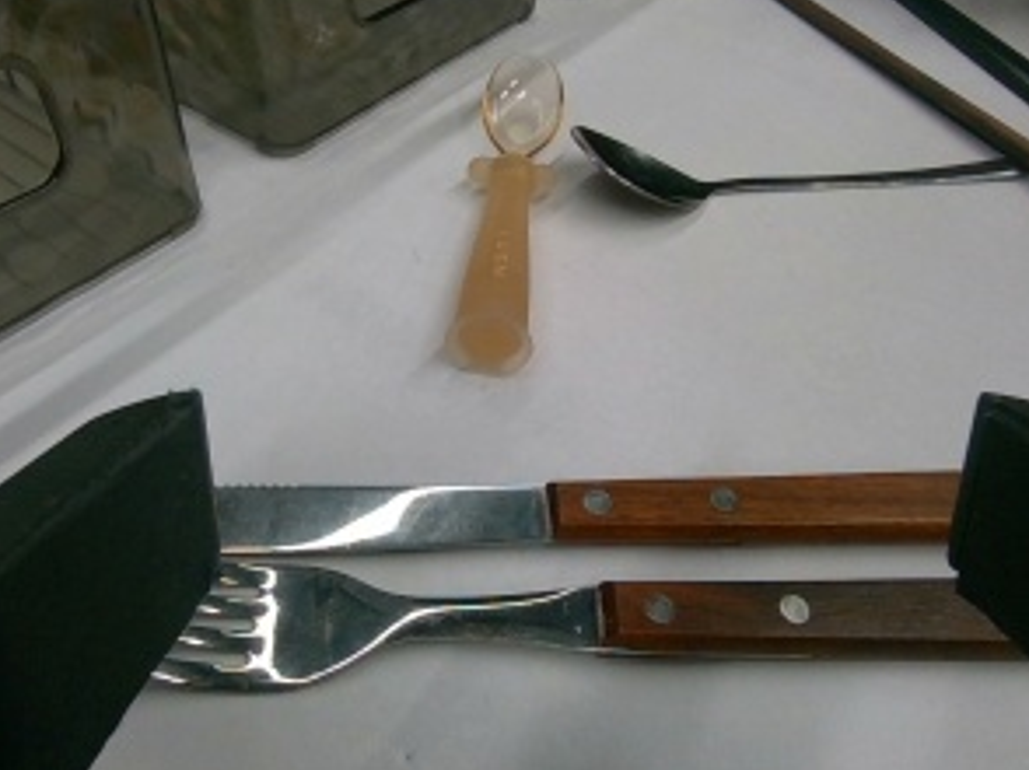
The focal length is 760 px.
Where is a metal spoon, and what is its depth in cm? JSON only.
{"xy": [631, 166], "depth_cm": 23.7}
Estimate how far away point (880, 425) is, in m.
0.194
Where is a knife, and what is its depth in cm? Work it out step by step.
Pixel: (855, 505)
Edges: (587, 479), (588, 539)
Span in pixels = sqrt((588 - 587)^2 + (539 - 479)^2) = 60 px
True span ≈ 1.3 cm
Distance = focal length * true span / span in pixels = 760 * 1.3 / 60 = 16.5 cm
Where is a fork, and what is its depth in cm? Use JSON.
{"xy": [288, 621], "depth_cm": 14.3}
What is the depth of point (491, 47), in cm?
29.9
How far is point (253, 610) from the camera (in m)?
0.143
